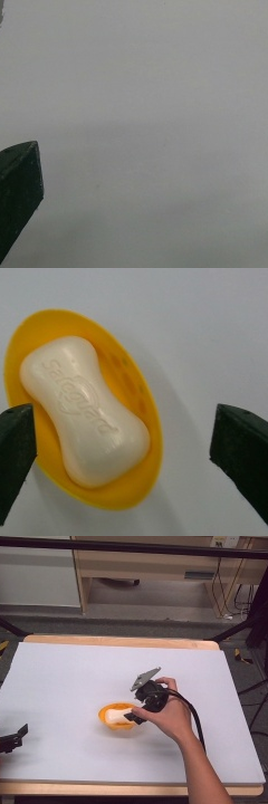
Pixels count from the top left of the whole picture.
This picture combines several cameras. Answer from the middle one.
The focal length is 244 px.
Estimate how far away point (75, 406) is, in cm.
13.4
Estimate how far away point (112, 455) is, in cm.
12.9
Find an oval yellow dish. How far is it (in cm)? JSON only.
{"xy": [137, 394], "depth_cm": 14.3}
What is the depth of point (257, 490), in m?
0.074
